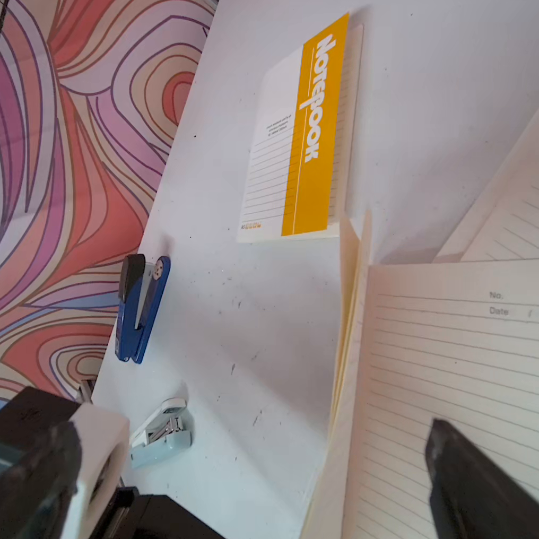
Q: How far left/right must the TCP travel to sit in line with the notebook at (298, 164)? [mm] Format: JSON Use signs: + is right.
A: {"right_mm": 38}
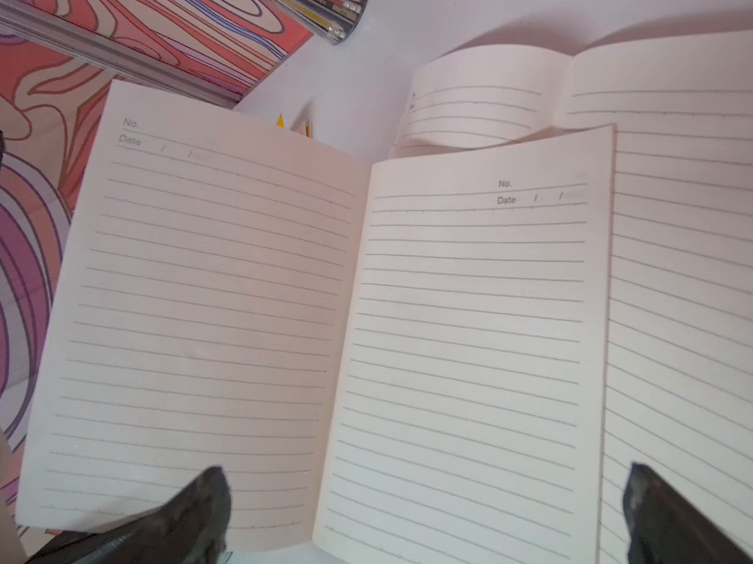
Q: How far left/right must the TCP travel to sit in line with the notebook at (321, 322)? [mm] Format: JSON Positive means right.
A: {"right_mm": -71}
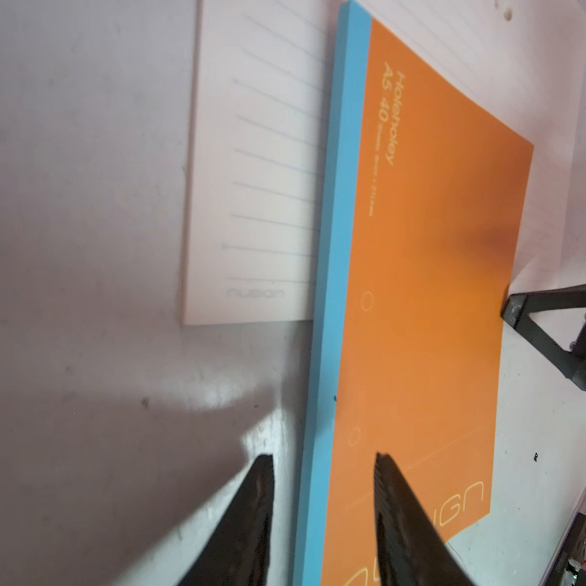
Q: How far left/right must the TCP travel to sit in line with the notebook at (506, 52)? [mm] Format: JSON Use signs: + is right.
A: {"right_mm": 98}
